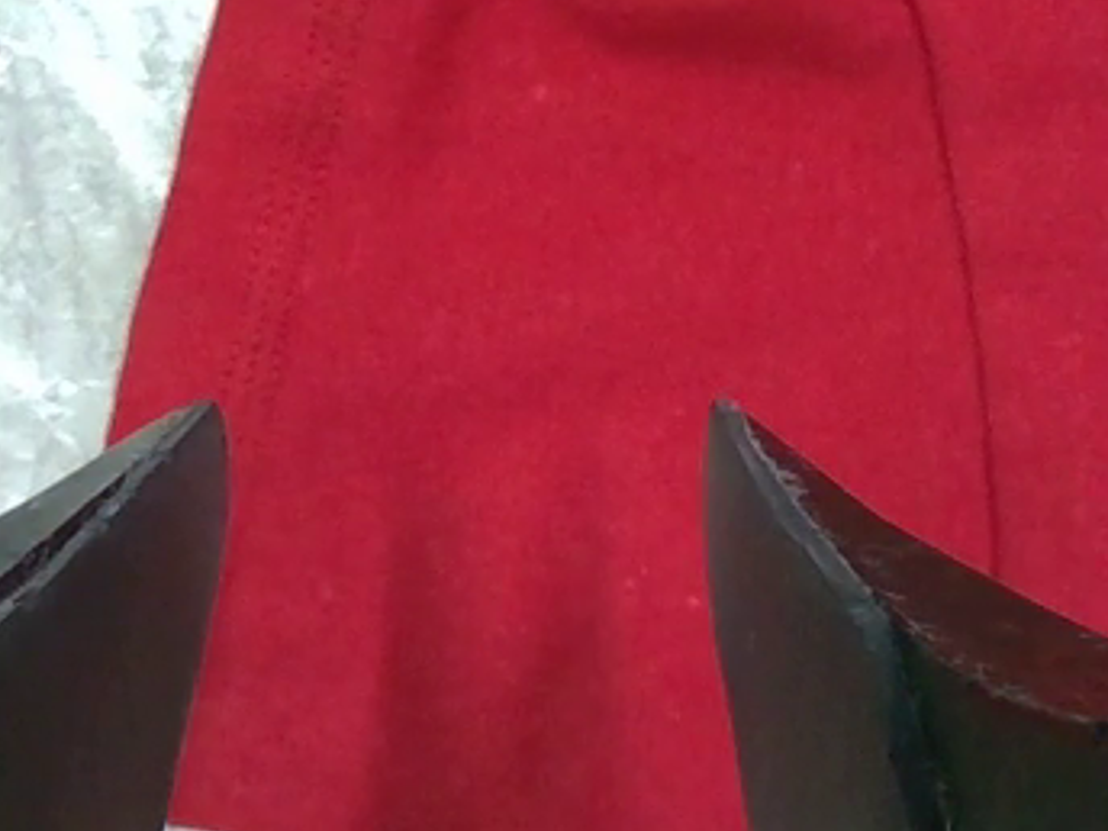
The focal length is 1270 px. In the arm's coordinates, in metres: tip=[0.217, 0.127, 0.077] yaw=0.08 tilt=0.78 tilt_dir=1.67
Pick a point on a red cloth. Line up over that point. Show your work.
Red cloth: pixel (1016, 127)
Going straight down, the gripper lands at: (481, 354)
Gap right in the image ≈ 0.088 m
Gap up in the image ≈ 0.039 m
Image right, in the arm's axes = (cos(yaw), sin(yaw)) = (cos(0.08), sin(0.08)) = (0.997, 0.080)
Image up, in the arm's axes = (-sin(yaw), cos(yaw)) = (-0.080, 0.997)
Move = gap right × image right + gap up × image up = 0.088 × (0.997, 0.080) + 0.039 × (-0.080, 0.997) = (0.085, 0.046) m
Target = tip + move = (0.217, 0.127) + (0.085, 0.046) = (0.302, 0.173) m
Length of the move = √(0.085² + 0.046²) = 0.097 m
Lined up to begin with (within 0.02 m)? 0.097 ≥ 0.02, so no
